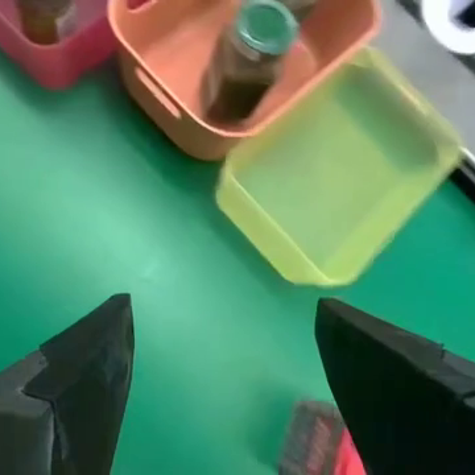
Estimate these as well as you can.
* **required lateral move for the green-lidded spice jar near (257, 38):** Right
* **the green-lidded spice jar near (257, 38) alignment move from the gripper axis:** 0.035 m to the right, 0.080 m up
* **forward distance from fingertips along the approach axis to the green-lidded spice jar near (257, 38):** 0.216 m
